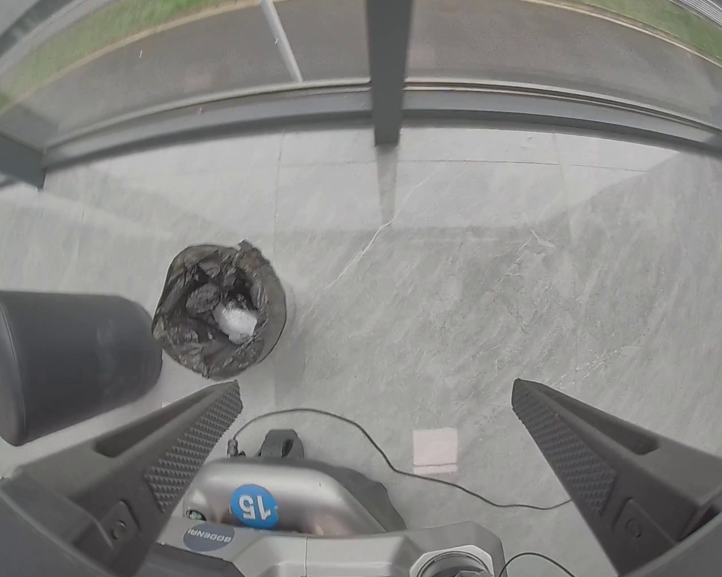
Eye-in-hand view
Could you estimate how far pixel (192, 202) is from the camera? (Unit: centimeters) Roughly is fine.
76
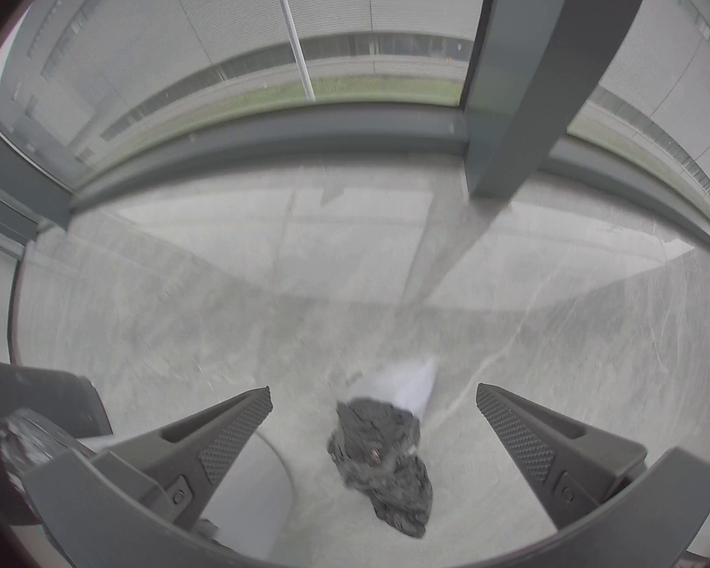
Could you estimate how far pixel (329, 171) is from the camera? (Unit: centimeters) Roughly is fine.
31
